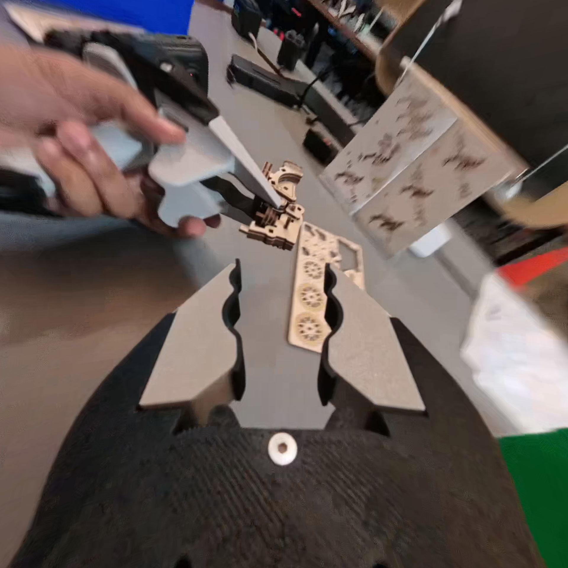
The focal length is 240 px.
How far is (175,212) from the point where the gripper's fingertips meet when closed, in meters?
0.089

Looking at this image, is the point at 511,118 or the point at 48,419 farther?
the point at 511,118

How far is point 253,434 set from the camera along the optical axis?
0.171 ft

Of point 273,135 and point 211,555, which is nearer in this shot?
point 211,555

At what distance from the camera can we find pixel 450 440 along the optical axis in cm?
5.5

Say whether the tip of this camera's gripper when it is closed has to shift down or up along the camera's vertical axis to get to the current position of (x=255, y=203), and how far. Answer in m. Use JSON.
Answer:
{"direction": "up", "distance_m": 0.045}

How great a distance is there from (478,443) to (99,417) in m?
0.090

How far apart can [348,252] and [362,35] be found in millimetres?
2024

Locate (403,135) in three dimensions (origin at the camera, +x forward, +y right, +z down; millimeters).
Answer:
(320, 161, -200)

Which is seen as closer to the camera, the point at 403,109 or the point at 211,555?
the point at 211,555

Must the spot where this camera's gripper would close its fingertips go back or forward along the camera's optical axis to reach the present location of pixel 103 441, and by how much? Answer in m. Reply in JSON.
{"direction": "back", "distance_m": 0.098}

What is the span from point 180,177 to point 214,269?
0.302 ft

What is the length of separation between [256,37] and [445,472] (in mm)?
839

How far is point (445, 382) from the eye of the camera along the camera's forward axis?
68 mm

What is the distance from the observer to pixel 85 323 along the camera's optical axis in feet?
0.510

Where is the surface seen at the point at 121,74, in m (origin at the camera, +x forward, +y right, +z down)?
(0.147, -0.100, -0.129)

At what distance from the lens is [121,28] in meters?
0.352

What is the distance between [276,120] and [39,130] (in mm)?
373

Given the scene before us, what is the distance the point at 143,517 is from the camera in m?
0.041

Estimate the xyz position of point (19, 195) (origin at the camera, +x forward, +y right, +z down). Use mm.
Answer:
(125, -139, -46)

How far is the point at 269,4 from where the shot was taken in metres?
2.056

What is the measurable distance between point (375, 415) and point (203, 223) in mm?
156

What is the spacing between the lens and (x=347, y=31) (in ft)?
4.808

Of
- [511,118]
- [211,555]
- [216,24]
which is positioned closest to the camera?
[211,555]

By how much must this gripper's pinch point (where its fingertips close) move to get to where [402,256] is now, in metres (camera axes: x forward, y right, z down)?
(0.223, 0.187, -0.028)

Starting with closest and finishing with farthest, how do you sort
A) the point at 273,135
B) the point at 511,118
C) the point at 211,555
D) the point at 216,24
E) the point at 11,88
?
the point at 211,555
the point at 11,88
the point at 511,118
the point at 273,135
the point at 216,24

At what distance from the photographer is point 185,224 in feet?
0.548
